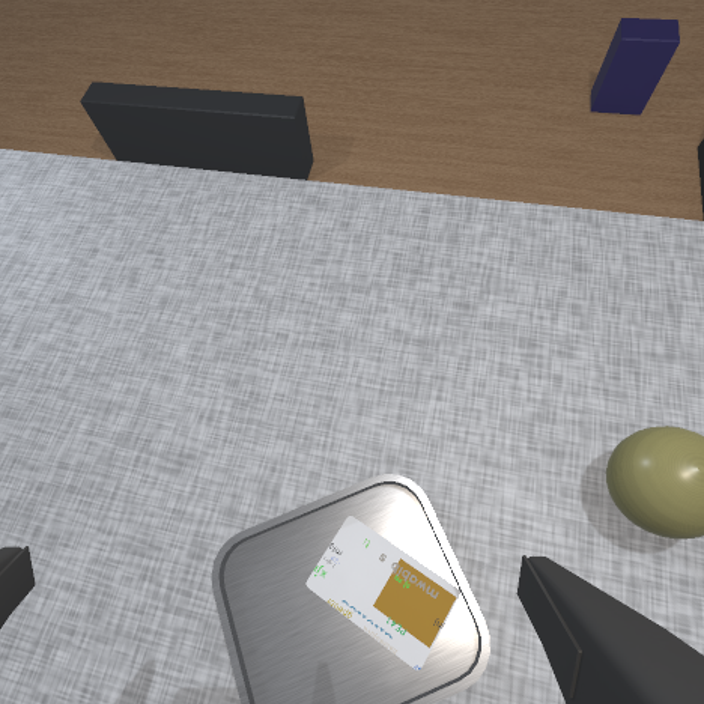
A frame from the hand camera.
distance camera the ball at column 673, row 482
Give it in inches.
=> about 10.6 inches
What's the camera depth reading for the tray at column 318, row 650 (inches)?
=> about 11.6 inches
How far back from the lens is the card at column 384, row 591 (inches)?
=> about 12.0 inches
